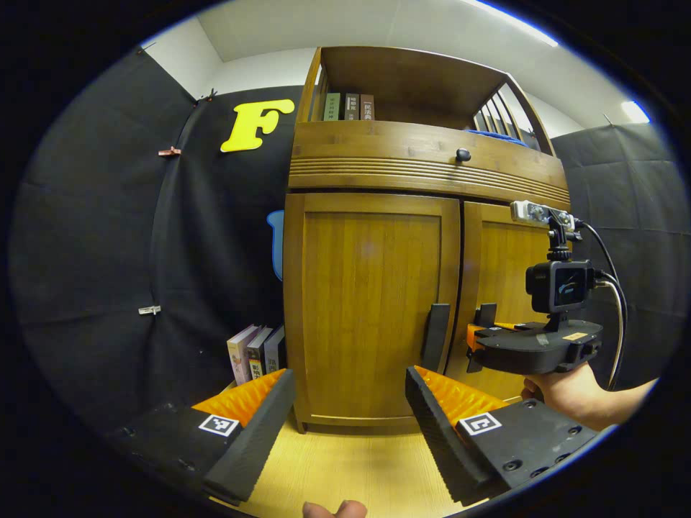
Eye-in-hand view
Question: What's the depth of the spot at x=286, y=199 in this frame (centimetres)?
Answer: 34.5

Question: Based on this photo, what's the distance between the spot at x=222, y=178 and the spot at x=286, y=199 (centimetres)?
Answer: 62.1

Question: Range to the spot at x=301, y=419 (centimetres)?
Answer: 38.5

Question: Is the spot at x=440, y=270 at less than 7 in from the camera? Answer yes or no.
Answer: no

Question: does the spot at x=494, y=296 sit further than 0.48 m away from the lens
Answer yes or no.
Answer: no

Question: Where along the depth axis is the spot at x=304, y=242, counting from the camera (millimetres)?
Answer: 351

